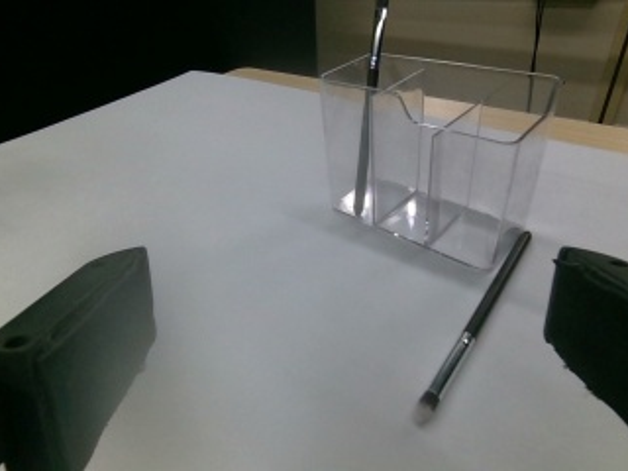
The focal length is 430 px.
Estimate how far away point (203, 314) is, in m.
0.252
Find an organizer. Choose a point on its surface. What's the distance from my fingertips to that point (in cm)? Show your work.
Where the fingertips would meet: pixel (344, 259), depth ≈ 11.2 cm
Organizer: pixel (442, 128), depth ≈ 22.2 cm
Forward = object depth − fingertip depth = 22.2 − 11.2 = 11.0 cm
Right of the fingertips ≈ 6.0 cm
Down from the fingertips ≈ -6.2 cm
Distance = √(forward² + right² + down²) = √(11.0² + 6.0² + (-6.2)²) = 14.0 cm
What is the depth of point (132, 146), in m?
0.461
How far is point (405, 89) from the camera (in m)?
0.264
